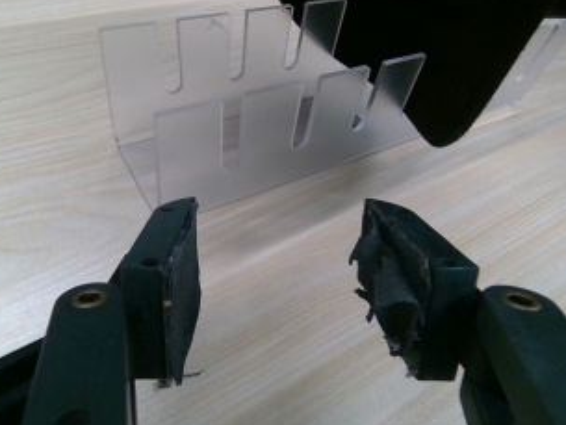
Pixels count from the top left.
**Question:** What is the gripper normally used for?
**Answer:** It is used for grabbing and moving objects.

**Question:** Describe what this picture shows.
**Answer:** Two dark gripper fingers with torn pads are open above a light wood-grain surface, with a clear plastic slotted rack and a black object behind them.

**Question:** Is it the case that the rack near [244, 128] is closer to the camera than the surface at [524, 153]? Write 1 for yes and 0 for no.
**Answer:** 1

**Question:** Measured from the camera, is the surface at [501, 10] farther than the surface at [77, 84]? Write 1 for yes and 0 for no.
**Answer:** 0

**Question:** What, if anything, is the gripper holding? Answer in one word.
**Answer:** Nothing

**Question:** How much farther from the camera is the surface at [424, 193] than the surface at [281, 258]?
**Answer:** I'd say 2.0 inches.

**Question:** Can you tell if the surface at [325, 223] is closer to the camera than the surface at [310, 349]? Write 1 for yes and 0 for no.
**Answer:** 0

